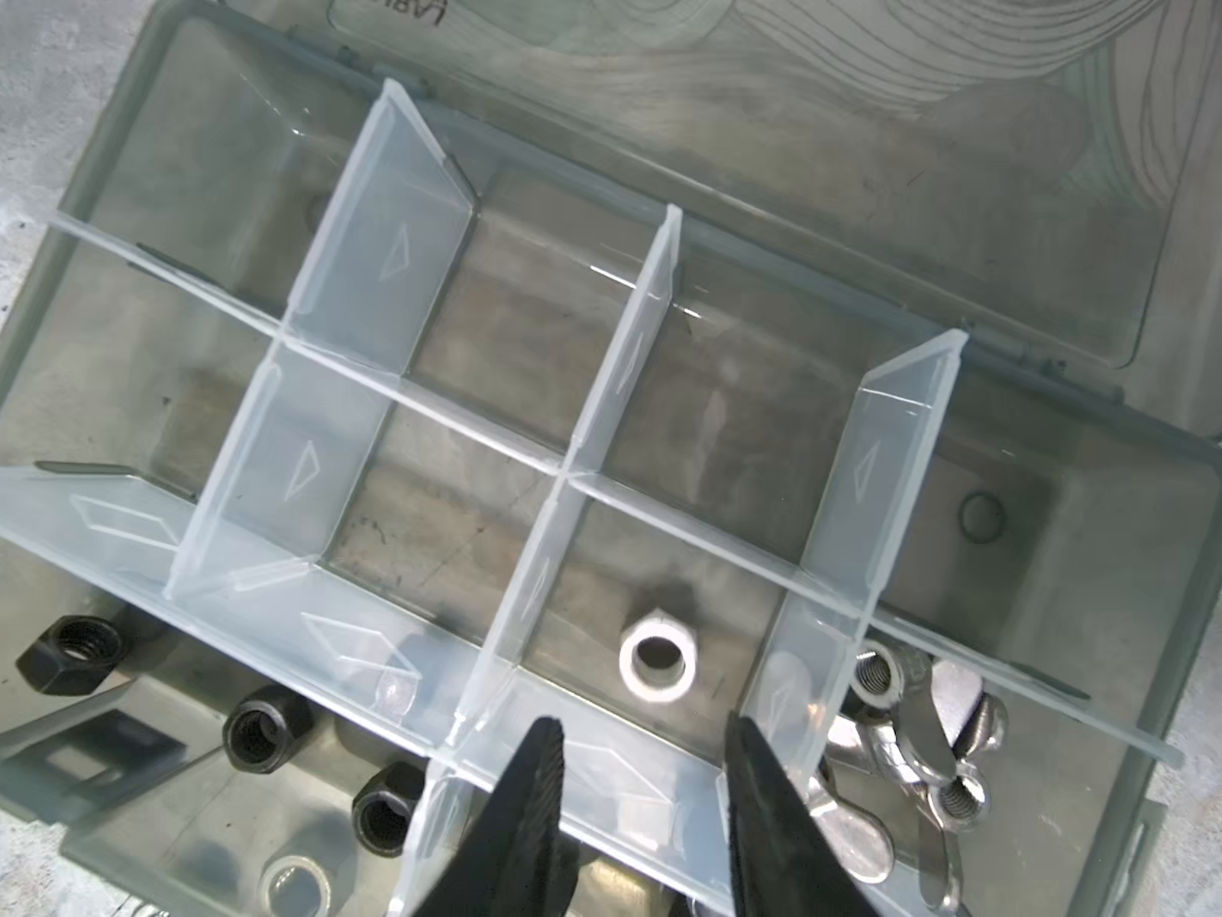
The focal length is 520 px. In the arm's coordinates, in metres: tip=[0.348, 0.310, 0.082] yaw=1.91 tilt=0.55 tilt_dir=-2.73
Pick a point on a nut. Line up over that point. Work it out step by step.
Nut: at (81, 647)
Spot straight below the gripper: (641, 647)
Error right in the image ≈ -0.173 m
Error up in the image ≈ 0.000 m
Image right, in the arm's axes = (cos(yaw), sin(yaw)) = (cos(1.91), sin(1.91)) = (-0.333, 0.943)
Image up, in the arm's axes = (-sin(yaw), cos(yaw)) = (-0.943, -0.333)
Move = error right × image right + error up × image up = -0.173 × (-0.333, 0.943) + 0.000 × (-0.943, -0.333) = (0.058, -0.163) m
Target = tip + move = (0.348, 0.310) + (0.058, -0.163) = (0.406, 0.147) m
Length of the move = √(0.058² + (-0.163)²) = 0.173 m
Lined up to begin with (within 0.02 m)? 0.173 ≥ 0.02, so no
